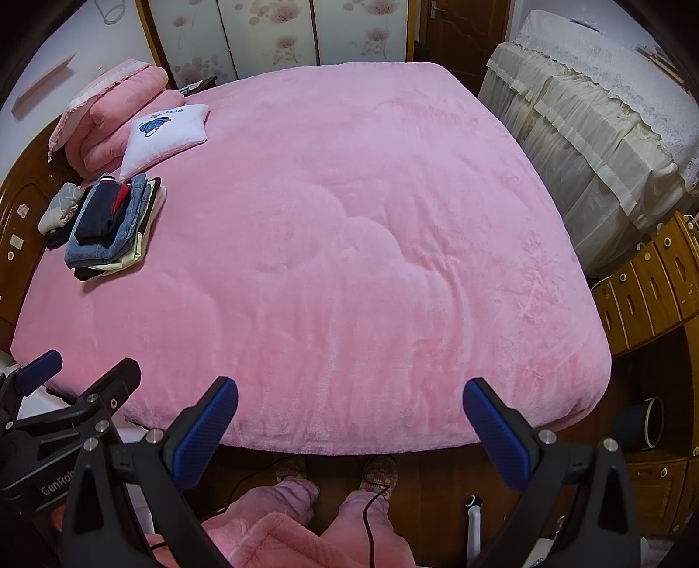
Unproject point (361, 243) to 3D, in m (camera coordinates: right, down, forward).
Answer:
(0.021, -0.109, 0.508)

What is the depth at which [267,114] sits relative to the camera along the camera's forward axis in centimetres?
82.0

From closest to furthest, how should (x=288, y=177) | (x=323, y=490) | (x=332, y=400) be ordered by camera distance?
(x=332, y=400), (x=288, y=177), (x=323, y=490)

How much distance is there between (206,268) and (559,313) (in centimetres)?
72.8

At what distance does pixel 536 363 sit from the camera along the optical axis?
37.8 cm

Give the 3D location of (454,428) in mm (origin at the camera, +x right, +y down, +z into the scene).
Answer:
(167, 205, 371)

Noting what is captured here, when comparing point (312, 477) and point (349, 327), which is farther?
point (312, 477)

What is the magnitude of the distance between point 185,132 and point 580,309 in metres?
1.336

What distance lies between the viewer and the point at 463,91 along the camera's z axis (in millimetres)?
841

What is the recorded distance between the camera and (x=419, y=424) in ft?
1.236

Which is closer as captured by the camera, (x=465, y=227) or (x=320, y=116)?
(x=465, y=227)

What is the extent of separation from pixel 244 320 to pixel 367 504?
0.590 metres

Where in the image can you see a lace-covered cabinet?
(603, 144)

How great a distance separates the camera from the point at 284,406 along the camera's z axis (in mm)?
388

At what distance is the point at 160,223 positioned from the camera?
595 mm

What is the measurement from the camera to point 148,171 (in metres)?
0.723

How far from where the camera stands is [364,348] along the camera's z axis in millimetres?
417

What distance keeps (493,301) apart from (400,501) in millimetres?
752
